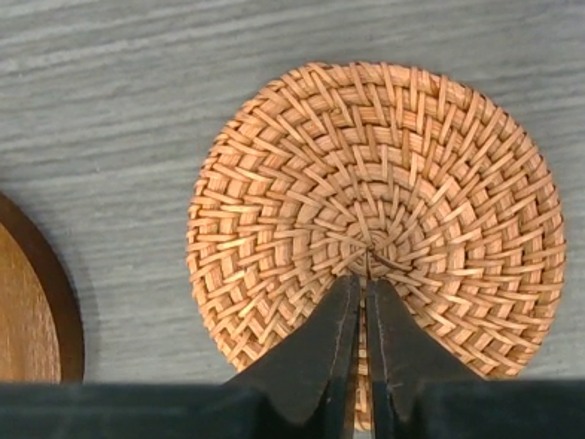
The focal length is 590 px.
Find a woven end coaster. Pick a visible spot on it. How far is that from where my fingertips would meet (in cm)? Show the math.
Where the fingertips would meet: pixel (361, 291), depth ≈ 14.9 cm
Woven end coaster: pixel (389, 162), depth ≈ 14.8 cm
Forward = object depth - fingertip depth = 14.8 - 14.9 = -0.1 cm
Right of the fingertips ≈ 0.7 cm
Down from the fingertips ≈ -3.2 cm
Straight-line distance = √(forward² + right² + down²) = √((-0.1)² + 0.7² + (-3.2)²) = 3.3 cm
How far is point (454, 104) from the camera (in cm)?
14.5
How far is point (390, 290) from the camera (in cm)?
13.2
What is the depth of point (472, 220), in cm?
14.7
